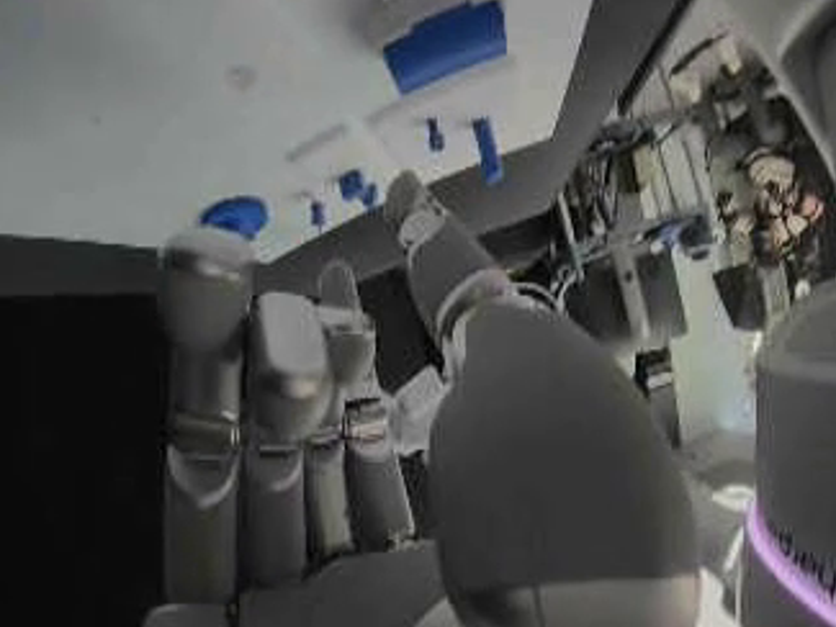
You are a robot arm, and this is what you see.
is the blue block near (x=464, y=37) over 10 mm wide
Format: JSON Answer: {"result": true}
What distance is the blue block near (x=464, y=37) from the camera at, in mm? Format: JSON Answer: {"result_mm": 151}
